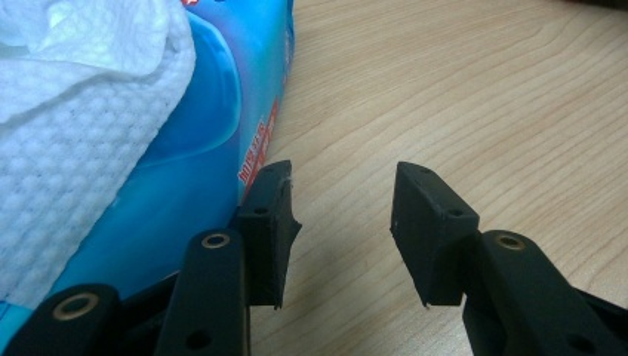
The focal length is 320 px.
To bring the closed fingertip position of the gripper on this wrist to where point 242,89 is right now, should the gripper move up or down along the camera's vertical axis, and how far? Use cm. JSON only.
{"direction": "up", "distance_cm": 3.6}

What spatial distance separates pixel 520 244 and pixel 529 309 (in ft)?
0.067

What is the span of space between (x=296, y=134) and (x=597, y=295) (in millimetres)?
140

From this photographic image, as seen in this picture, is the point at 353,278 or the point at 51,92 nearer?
the point at 51,92

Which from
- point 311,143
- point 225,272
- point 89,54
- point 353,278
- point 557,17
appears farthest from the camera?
point 557,17

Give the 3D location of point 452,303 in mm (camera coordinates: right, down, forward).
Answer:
(35, 31, 81)

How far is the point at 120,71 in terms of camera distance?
0.074 meters

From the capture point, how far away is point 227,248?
0.224ft

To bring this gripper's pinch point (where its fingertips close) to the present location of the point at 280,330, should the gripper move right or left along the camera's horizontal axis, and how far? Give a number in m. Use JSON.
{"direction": "left", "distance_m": 0.022}

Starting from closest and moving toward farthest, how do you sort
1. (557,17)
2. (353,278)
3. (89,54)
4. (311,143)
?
(89,54) < (353,278) < (311,143) < (557,17)

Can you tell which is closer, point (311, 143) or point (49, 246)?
point (49, 246)

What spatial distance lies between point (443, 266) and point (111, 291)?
7.0cm

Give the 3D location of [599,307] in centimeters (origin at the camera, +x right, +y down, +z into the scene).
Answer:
(5.1, 2.3, 5.8)

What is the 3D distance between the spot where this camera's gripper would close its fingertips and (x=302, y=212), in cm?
3.0

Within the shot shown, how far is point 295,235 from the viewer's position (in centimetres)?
13.2

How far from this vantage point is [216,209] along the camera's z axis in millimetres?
86

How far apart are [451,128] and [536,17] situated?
0.120 metres

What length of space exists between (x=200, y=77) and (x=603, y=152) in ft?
0.611

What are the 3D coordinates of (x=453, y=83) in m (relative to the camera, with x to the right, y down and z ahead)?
(0.078, -0.052, 0.178)

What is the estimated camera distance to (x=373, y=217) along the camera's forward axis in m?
0.138

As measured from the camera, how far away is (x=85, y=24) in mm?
89

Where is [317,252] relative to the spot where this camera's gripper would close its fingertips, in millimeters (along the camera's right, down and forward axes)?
(-8, 23, 17)

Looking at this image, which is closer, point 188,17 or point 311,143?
point 188,17

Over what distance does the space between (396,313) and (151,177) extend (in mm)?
95

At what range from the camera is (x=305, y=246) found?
131 millimetres

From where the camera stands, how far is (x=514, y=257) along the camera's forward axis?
64mm

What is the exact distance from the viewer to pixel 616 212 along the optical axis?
0.459 ft
